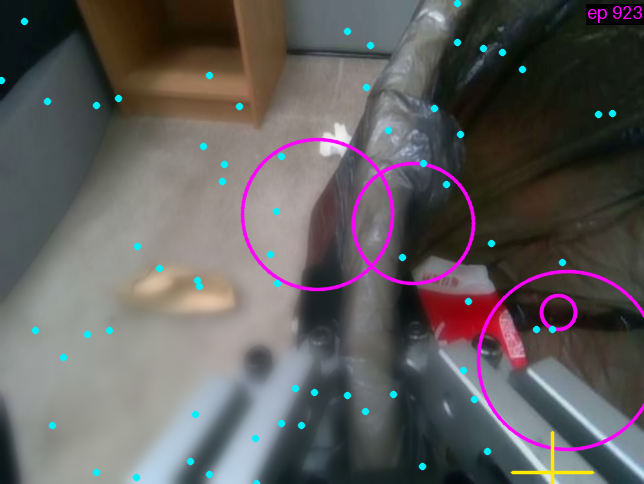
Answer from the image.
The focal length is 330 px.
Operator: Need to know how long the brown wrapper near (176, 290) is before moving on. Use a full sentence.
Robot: The physical length of the brown wrapper near (176, 290) comes to roughly 222 millimeters.
